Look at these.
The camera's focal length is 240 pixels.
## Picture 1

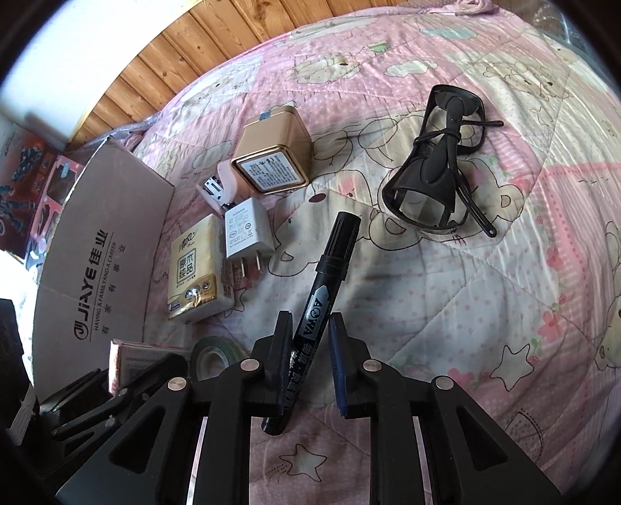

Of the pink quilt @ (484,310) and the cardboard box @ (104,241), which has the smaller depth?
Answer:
the pink quilt
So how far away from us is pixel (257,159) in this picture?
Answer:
15.6 centimetres
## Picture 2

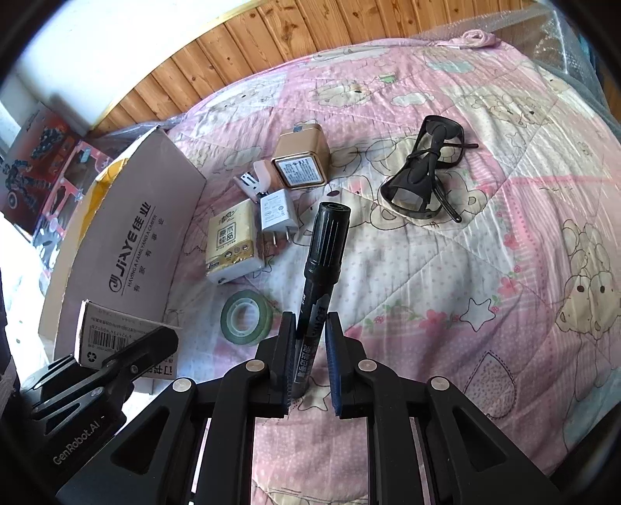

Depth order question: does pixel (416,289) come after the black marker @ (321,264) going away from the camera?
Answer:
yep
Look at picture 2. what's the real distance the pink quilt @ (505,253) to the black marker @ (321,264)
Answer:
15.6 centimetres
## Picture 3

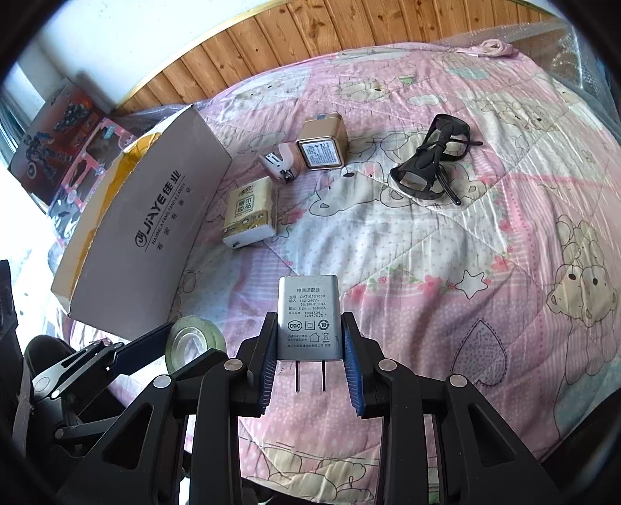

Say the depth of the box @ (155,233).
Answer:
23.2 centimetres
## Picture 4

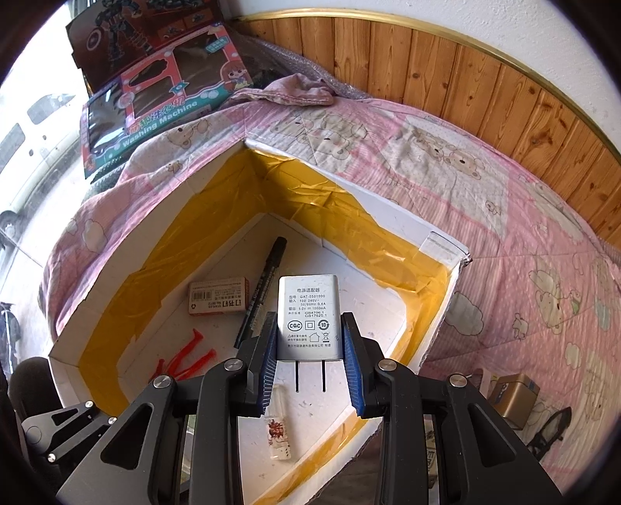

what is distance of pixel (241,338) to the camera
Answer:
22.8 centimetres
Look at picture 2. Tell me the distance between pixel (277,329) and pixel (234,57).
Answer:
67.6 centimetres
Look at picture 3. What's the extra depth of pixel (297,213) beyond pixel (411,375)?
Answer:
17.8 centimetres
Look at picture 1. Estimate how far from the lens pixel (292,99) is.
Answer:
24.3 centimetres
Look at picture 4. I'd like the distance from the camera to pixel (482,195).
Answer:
31.8 centimetres
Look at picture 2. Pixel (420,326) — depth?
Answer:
14.7 centimetres
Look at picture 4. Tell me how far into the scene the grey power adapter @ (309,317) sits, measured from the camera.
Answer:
10.9 centimetres
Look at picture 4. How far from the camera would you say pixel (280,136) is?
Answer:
41.0 centimetres
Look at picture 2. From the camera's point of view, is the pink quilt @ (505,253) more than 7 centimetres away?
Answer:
yep
